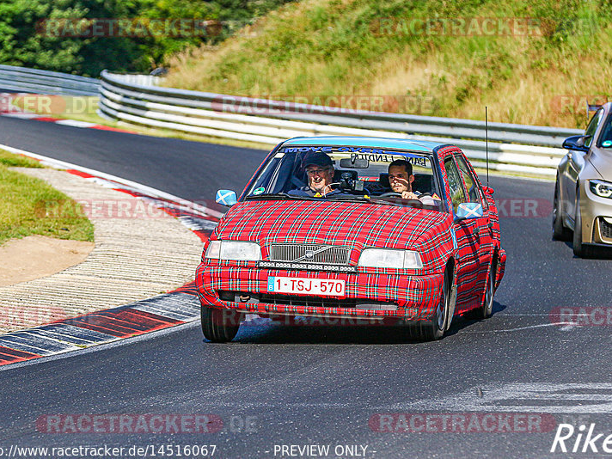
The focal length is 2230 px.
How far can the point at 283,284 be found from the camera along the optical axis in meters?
15.8

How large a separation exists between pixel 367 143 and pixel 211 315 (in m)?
2.70

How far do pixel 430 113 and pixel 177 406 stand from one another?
44899 mm

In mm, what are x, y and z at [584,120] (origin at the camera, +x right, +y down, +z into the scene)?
(6430, -2507, 51365)

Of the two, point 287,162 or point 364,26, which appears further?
point 364,26

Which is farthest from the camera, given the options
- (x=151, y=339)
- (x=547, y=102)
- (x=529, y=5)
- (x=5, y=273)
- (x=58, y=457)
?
(x=529, y=5)

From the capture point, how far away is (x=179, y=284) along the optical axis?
2199 cm

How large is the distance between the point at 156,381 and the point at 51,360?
5.58 feet

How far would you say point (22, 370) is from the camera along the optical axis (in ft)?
49.8

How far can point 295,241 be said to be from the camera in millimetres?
15837

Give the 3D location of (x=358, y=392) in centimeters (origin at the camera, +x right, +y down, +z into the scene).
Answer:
(32, 99, 1360)

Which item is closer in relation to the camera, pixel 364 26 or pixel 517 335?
pixel 517 335

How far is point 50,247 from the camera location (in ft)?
83.0

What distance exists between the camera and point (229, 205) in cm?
1766

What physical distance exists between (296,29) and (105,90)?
15.1m

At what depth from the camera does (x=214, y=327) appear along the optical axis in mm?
16724

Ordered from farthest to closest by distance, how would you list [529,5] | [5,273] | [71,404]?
[529,5] > [5,273] > [71,404]

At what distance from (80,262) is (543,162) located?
20.7m

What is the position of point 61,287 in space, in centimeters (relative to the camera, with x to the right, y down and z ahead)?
(-232, 55, 2114)

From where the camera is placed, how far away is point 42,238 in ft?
85.9

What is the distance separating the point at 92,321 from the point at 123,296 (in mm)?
2131

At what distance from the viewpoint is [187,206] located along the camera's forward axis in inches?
1318

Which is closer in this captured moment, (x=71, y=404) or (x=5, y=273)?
(x=71, y=404)
